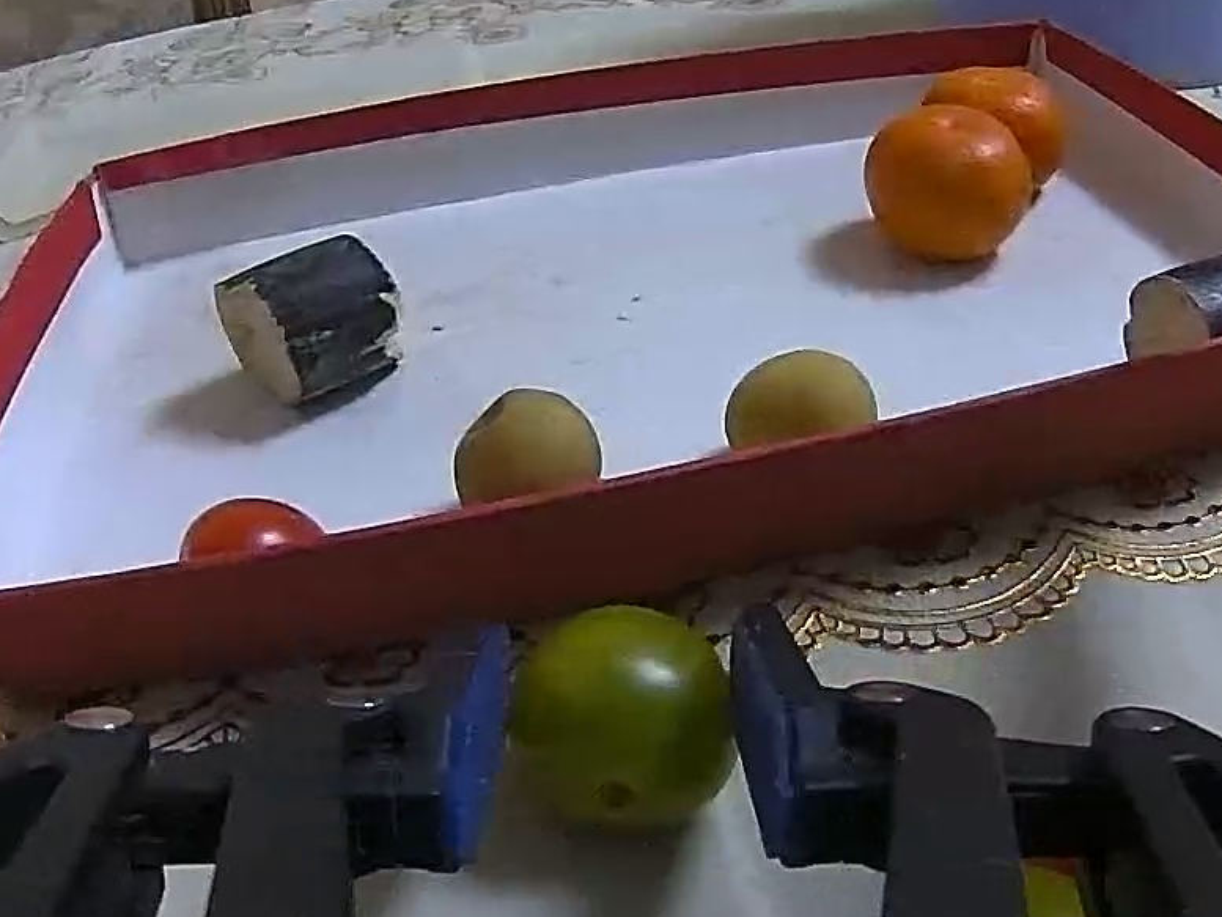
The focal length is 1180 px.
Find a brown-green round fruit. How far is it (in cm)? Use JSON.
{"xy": [799, 395], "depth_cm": 22.5}
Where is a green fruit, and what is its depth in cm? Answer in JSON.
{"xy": [625, 700], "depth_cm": 15.5}
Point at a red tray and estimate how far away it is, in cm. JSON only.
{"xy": [615, 239], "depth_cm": 33.3}
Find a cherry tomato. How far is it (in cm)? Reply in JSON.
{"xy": [239, 522], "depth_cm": 20.0}
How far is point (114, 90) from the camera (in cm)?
53.6
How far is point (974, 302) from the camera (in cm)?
28.9
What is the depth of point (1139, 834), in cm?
7.7
